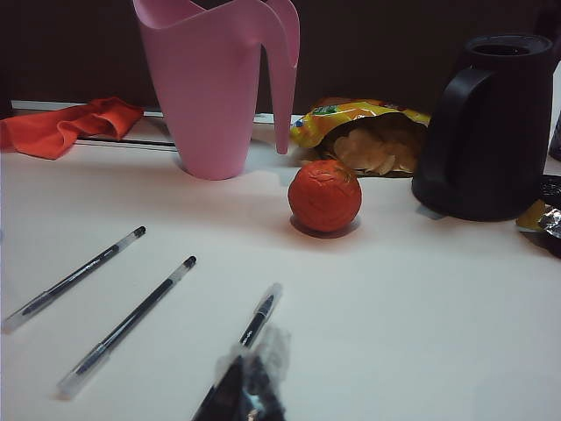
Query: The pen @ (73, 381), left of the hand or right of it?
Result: left
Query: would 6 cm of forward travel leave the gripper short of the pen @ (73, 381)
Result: Yes.
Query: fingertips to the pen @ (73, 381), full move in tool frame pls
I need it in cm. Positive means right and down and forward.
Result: -13, 15, 10
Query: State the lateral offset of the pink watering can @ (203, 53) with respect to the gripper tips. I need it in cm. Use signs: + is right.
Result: -8
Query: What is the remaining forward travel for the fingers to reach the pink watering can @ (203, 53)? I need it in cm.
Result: 38
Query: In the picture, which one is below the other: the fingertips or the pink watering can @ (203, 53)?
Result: The fingertips.
